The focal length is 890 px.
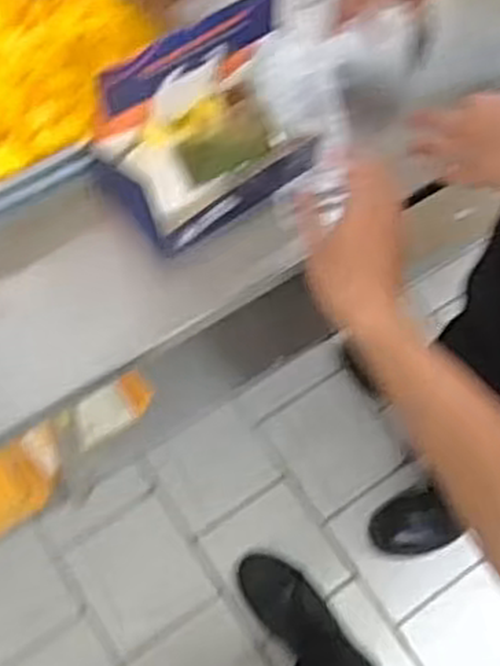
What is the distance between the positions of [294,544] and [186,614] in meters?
0.22

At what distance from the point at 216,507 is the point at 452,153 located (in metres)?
0.96

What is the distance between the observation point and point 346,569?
1.57 meters

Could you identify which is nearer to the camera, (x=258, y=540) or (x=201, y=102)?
(x=201, y=102)

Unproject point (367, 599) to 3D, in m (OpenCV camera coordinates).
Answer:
(0.198, 0.453, 1.560)

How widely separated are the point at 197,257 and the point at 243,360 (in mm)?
809

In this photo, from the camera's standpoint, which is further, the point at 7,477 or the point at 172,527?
the point at 172,527

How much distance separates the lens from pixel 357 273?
2.147 feet

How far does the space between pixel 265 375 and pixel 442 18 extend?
75.6cm

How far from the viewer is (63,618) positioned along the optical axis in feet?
4.83

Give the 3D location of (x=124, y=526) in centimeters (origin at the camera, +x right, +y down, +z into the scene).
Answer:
(-21.7, 33.2, 154.6)

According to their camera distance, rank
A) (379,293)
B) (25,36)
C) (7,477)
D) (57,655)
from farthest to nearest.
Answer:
1. (57,655)
2. (7,477)
3. (25,36)
4. (379,293)

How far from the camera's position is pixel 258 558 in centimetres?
156.2

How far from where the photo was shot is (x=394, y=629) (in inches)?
60.68

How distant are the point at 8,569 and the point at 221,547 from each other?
36.2 centimetres

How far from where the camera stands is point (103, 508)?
153.6 cm

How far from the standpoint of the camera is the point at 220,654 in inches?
59.51

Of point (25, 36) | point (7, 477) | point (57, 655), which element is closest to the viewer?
point (25, 36)

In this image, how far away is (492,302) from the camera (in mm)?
1185

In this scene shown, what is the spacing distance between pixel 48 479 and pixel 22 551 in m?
0.23

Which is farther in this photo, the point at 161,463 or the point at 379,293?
the point at 161,463

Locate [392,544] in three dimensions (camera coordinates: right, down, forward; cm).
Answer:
(24.2, 36.1, 156.7)

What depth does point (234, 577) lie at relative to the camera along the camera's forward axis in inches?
61.19
